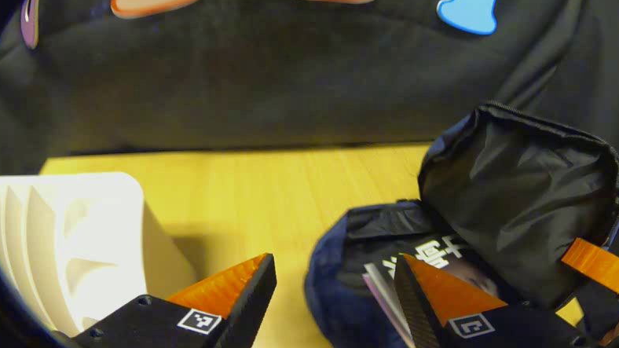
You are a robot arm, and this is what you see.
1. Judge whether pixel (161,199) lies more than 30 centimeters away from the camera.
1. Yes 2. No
1
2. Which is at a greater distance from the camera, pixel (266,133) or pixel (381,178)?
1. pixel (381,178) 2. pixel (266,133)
1
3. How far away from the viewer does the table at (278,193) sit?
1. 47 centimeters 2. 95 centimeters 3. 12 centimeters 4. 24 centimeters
1
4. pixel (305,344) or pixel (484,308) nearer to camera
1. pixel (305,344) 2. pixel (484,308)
2
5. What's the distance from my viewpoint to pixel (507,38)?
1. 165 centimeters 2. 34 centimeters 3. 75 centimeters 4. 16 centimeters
2
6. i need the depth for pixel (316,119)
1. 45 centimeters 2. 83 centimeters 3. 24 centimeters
1
